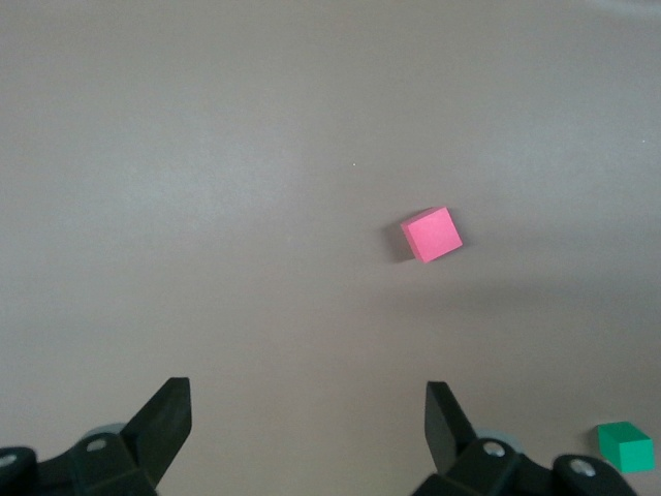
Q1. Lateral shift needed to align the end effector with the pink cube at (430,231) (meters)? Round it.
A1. I'd say 0.14 meters right.

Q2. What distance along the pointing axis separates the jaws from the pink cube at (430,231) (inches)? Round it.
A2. 16 inches ahead.

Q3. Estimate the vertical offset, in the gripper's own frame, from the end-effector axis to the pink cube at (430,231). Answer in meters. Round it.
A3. Move 0.06 meters up.

